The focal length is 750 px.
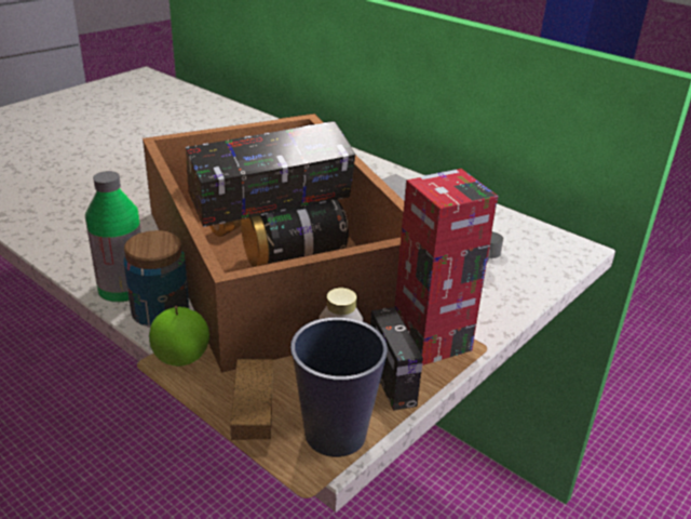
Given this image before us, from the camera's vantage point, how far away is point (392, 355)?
0.760 m

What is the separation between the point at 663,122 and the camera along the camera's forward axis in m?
1.042

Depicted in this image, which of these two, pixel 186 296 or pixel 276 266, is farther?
pixel 186 296

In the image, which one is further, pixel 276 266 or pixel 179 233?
pixel 179 233

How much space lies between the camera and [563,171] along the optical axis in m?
1.172

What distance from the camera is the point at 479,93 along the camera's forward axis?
3.989 feet

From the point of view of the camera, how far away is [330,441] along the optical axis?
2.331 feet

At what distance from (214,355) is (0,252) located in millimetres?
412

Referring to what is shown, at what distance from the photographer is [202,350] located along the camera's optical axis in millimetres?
811

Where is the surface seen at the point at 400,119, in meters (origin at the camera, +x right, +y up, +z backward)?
(0.097, 0.249, -1.346)

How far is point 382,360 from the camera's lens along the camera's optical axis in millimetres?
677

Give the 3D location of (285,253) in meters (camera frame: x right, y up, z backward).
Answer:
(-0.076, 0.008, -0.951)

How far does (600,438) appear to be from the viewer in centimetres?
159.8

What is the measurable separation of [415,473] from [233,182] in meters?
0.840

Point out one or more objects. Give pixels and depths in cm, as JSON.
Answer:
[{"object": "jar", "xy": [295, 234], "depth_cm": 94.8}, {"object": "cup", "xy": [337, 398], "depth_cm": 67.0}, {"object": "box", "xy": [444, 261], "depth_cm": 77.3}]

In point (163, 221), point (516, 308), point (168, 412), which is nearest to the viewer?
point (516, 308)

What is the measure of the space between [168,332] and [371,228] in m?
0.318

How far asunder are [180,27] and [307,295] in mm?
1061
